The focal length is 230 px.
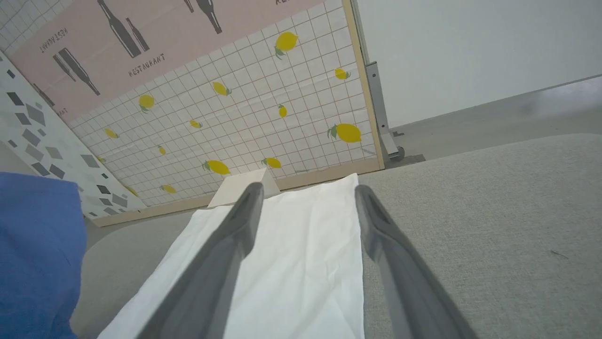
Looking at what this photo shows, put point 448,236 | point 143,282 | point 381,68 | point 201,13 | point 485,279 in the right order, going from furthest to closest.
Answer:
point 381,68 > point 201,13 > point 143,282 > point 448,236 > point 485,279

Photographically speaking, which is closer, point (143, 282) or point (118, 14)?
point (143, 282)

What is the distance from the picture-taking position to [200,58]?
29.07 inches

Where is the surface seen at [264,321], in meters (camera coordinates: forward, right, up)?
(0.235, -0.038, -0.157)

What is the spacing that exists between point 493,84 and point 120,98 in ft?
4.565

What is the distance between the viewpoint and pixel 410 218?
278mm

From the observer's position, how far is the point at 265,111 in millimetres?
819

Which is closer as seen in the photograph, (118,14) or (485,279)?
(485,279)

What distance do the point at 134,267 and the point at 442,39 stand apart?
104.6 centimetres

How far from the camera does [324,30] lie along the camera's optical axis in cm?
64.6

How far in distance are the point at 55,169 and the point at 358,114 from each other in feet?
5.025

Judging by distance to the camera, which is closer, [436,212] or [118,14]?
[436,212]

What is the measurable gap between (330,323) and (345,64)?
66.9 cm

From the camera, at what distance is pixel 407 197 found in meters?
0.311

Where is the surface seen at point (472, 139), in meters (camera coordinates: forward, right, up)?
(0.842, 0.633, 0.109)

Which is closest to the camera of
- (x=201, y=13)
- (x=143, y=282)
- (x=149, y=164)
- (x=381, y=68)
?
(x=143, y=282)

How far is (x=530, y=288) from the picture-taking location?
181 mm

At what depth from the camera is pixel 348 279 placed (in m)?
0.239

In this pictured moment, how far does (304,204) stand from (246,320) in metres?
0.177

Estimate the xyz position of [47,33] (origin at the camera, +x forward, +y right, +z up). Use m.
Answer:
(0.740, -0.881, 0.468)

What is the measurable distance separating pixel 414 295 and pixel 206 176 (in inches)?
42.87

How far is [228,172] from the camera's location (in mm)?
1016

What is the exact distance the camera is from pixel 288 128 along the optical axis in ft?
2.781
